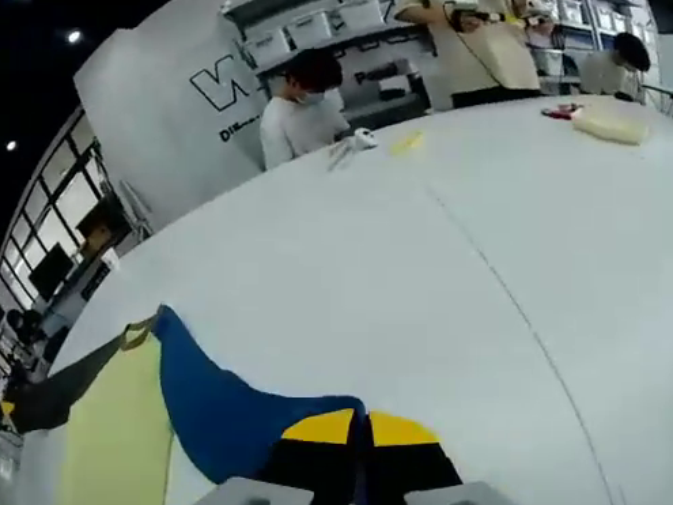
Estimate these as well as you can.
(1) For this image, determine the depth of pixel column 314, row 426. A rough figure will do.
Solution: 0.09 m
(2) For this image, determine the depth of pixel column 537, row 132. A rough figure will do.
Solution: 0.48 m
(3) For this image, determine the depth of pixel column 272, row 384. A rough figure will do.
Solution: 0.24 m
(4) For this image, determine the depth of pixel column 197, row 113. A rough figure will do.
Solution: 2.23 m
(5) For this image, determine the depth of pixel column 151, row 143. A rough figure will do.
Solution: 2.20 m
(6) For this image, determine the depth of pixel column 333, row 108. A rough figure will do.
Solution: 1.38 m
